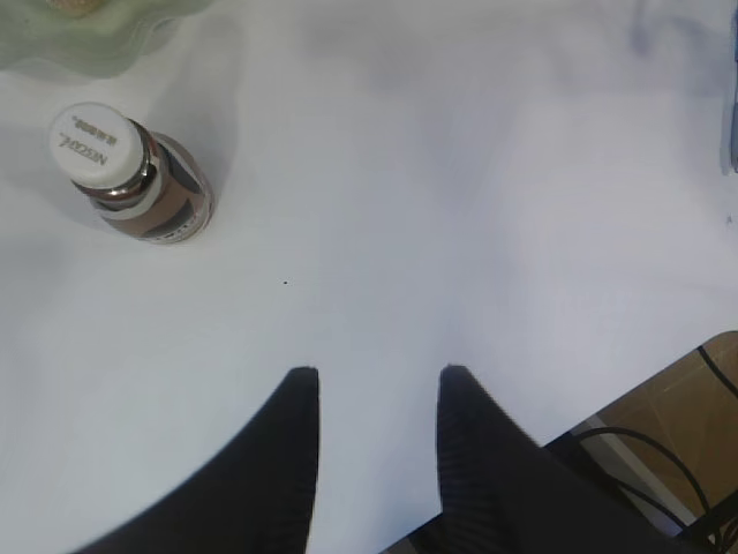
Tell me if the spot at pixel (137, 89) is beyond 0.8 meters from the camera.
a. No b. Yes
a
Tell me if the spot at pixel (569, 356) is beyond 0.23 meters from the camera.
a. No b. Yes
b
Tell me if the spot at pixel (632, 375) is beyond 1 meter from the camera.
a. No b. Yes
a
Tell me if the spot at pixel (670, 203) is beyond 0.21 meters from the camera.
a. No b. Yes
b
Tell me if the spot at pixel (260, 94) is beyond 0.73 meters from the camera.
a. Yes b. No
b
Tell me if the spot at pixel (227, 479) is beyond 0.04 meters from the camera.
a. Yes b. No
a
